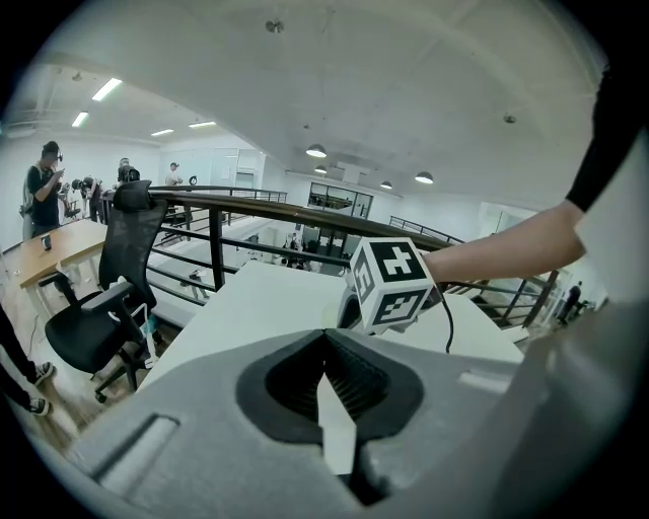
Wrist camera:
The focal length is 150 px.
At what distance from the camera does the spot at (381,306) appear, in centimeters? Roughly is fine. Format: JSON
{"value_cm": 16}

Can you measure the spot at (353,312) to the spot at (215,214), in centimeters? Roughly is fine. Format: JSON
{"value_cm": 82}

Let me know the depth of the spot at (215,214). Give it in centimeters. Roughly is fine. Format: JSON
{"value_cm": 69}

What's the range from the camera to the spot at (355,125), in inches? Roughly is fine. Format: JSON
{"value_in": 132}

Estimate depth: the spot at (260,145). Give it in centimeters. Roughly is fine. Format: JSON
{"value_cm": 337}

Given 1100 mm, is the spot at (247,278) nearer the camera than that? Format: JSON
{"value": true}

